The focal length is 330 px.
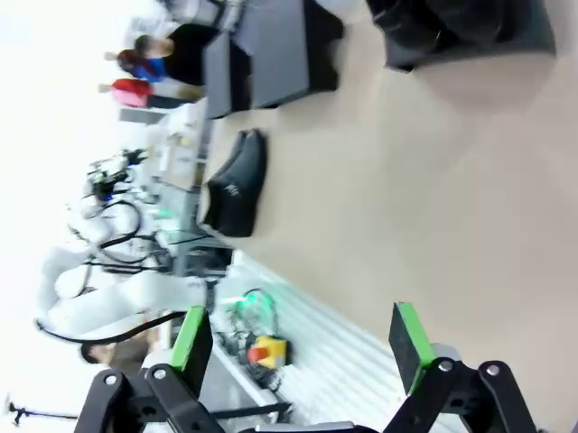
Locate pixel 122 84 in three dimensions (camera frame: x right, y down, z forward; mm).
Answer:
(-2386, -1976, 3960)

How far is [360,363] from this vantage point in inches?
24.28

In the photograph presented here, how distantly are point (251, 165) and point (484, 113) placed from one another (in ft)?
1.74

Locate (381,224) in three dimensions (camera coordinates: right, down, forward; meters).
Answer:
(0.129, 0.002, 0.447)

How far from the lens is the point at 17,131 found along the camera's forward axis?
11.083 feet

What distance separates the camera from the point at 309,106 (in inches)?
24.93

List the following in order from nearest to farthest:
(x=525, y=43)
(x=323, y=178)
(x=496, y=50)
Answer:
(x=525, y=43) → (x=496, y=50) → (x=323, y=178)

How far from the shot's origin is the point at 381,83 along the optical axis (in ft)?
1.53

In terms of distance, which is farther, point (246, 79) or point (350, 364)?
point (246, 79)

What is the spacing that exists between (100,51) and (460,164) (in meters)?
5.45

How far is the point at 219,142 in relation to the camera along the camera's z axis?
1.08 meters

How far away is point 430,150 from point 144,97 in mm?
4760

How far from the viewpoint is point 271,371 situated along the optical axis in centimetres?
89.7

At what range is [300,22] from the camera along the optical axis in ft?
1.69

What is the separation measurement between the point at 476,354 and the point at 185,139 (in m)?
2.09

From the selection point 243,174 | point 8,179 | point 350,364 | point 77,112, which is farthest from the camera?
point 77,112

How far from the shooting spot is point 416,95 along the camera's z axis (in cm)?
40.8

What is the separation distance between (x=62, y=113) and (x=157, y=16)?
7.226ft

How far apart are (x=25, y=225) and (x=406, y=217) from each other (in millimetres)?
4981

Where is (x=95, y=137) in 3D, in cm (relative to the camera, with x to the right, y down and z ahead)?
(-285.3, -125.2, 411.1)

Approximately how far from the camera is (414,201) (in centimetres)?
40.1

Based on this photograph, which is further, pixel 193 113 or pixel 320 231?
pixel 193 113

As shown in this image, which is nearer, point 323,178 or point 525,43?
point 525,43
